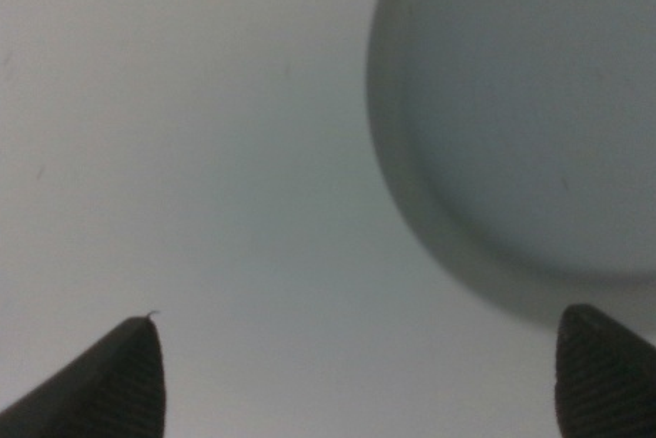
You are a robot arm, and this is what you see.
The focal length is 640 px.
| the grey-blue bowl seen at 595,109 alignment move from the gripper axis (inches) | right 3.7, then up 0.6 |
